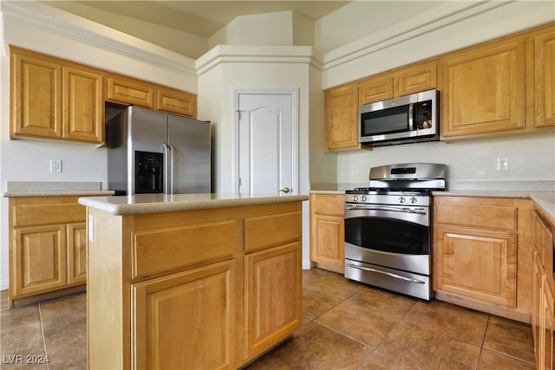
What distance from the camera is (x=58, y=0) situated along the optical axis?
9.48ft

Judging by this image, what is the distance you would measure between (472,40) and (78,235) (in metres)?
3.75

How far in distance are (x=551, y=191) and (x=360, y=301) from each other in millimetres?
1625

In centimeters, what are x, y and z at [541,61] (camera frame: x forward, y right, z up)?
(202, 197, 93)

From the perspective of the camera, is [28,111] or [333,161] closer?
[28,111]

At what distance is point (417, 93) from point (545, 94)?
35.4 inches

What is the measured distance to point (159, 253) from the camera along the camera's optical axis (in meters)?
0.99

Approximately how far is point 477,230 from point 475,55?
1.49 meters

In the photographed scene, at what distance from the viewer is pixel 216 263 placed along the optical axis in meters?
1.18

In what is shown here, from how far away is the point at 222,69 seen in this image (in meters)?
3.09

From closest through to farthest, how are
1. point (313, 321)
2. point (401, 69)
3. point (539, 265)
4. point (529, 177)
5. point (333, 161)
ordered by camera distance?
point (539, 265)
point (313, 321)
point (529, 177)
point (401, 69)
point (333, 161)

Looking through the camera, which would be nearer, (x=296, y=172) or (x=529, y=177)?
(x=529, y=177)

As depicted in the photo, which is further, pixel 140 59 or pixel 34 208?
pixel 140 59

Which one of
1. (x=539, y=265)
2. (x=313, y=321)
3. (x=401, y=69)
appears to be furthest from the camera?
(x=401, y=69)

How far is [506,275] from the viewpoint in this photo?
1876 mm

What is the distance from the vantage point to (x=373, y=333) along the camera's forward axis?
5.74 ft

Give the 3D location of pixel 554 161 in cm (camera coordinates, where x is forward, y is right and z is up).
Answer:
(217, 223, 19)

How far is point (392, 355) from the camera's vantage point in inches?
59.8

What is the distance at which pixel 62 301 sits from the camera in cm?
222

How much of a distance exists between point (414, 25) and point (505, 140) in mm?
1333

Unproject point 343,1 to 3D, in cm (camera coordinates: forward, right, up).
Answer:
(330, 81, 225)

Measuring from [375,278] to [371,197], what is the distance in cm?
75

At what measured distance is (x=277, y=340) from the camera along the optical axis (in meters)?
1.47
